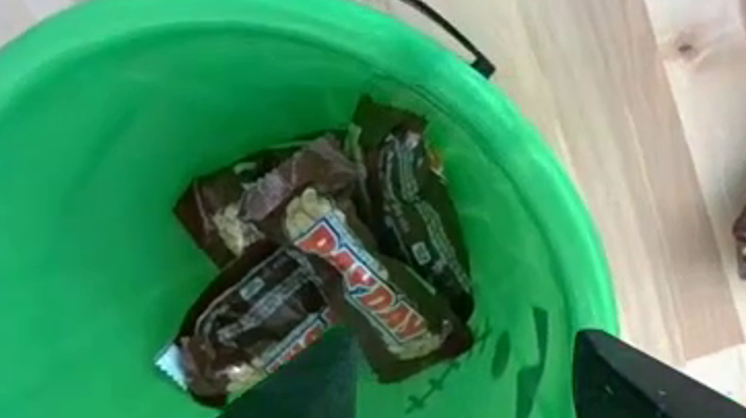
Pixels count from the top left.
1. Which side should the green basket located at (29, 237) be moved toward, right or left in this photo, to come in line with the gripper?
right
2. Would the fingertips undershoot the level of the green basket located at (29, 237) were the gripper moved 12 cm forward along its axis?
No.
